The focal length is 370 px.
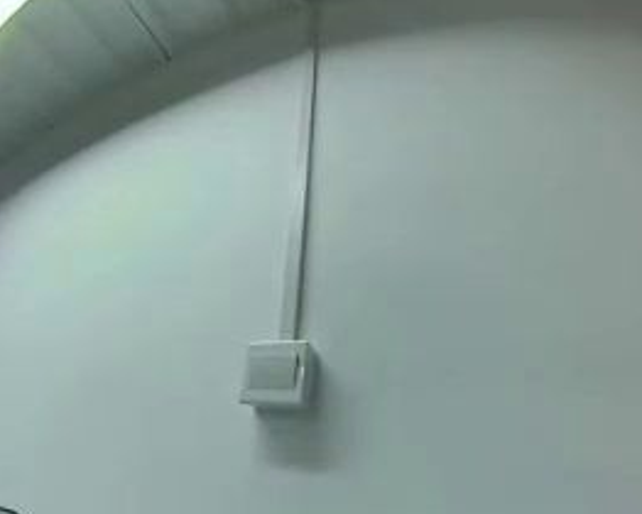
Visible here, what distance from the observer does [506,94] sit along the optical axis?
2.302ft

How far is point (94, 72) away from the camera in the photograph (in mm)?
1431

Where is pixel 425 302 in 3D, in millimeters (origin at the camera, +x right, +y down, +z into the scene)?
(142, 58, 503)

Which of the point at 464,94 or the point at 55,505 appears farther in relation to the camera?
the point at 464,94

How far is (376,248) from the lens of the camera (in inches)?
22.68

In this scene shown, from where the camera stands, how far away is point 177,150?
3.057 feet

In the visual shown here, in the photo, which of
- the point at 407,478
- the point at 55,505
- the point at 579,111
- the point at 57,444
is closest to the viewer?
the point at 407,478

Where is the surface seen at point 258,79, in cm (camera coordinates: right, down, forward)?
(-15.6, -48.5, 100.2)

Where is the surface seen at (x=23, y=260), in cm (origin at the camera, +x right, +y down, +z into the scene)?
(-91.4, -4.1, 95.9)

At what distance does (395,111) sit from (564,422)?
0.617 meters

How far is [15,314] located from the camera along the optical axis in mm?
822

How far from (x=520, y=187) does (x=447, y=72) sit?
356mm

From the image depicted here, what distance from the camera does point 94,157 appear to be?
112.5 cm

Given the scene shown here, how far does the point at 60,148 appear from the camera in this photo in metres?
1.340

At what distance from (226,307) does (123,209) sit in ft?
1.583

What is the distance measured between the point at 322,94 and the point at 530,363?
2.318 feet

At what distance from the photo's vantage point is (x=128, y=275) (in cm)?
72.5

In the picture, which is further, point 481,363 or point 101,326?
point 101,326

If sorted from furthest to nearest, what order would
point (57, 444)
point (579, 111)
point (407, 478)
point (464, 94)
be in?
point (464, 94) > point (579, 111) > point (57, 444) > point (407, 478)

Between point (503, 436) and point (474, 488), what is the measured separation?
0.069 metres

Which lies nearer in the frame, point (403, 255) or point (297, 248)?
point (403, 255)

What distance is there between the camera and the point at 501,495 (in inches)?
13.40

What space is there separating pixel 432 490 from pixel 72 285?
875 millimetres
